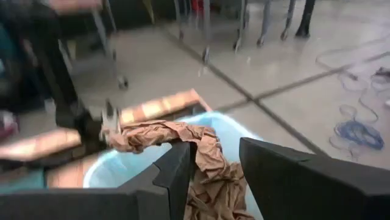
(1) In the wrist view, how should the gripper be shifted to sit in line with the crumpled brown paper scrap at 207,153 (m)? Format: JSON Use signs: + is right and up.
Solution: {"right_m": -0.004, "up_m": -0.003}
